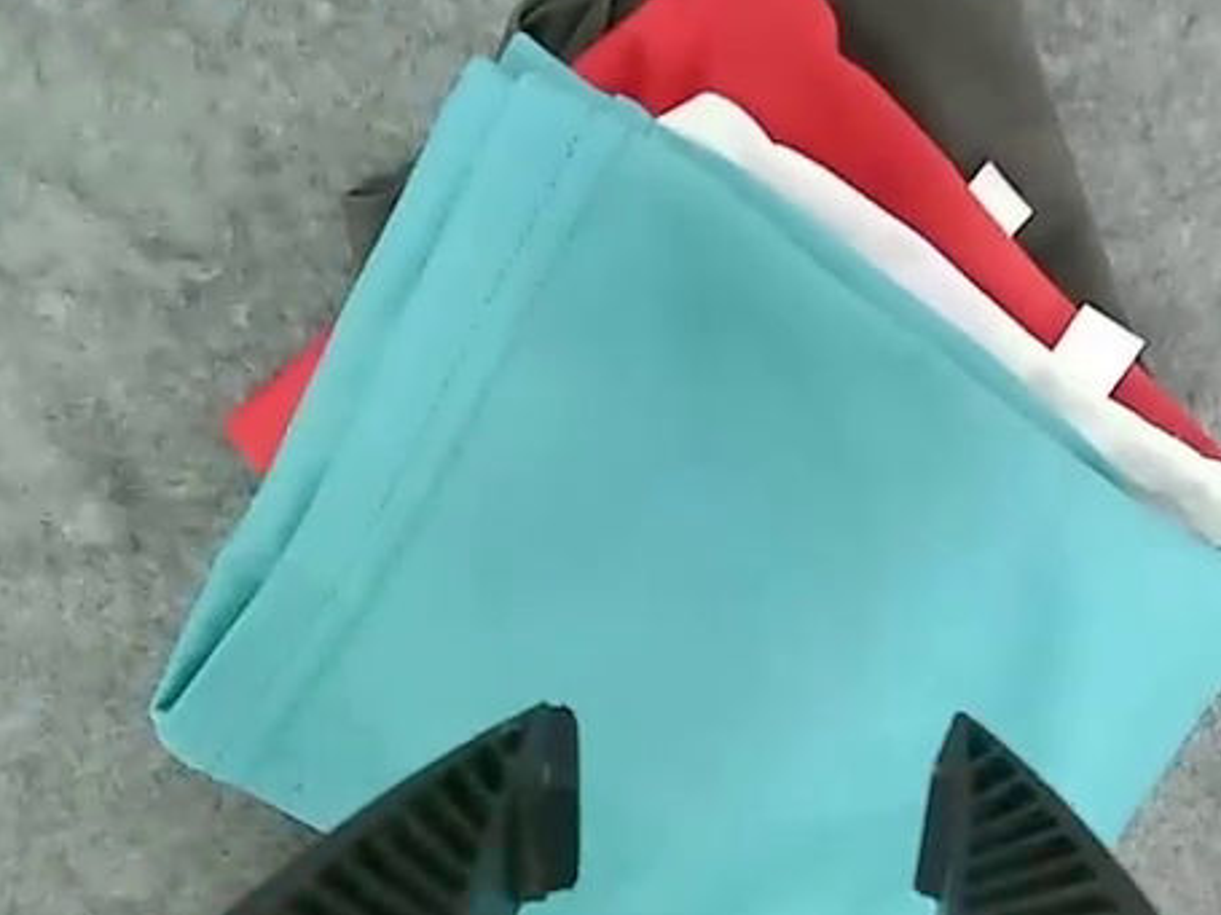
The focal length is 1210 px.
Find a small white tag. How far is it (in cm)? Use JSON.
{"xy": [991, 186], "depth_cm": 24.8}
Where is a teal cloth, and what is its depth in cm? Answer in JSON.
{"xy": [631, 460], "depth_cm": 20.5}
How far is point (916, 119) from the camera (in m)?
0.248
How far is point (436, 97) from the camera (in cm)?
26.3
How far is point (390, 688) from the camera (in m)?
0.217
